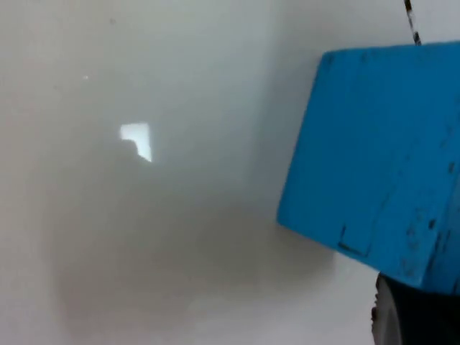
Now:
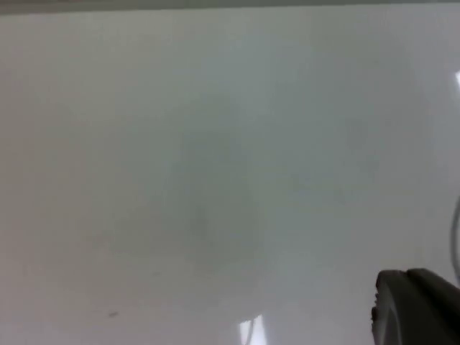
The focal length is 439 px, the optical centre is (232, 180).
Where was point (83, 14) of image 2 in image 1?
out of view
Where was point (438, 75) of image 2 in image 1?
out of view
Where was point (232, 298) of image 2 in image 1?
out of view
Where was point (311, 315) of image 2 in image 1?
out of view
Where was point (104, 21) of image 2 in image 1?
out of view
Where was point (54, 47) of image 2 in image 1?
out of view
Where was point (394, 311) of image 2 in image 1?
on the gripper
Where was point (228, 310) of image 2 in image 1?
out of view
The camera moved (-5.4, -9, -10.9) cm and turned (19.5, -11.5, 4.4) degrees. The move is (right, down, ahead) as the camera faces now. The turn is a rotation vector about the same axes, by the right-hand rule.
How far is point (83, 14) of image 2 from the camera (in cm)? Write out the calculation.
In image 1: out of view, so can't triangulate
Depth by eye ≈ 22.1 cm
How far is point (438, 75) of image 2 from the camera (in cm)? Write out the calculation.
In image 1: out of view, so can't triangulate
Depth by eye ≈ 28.2 cm
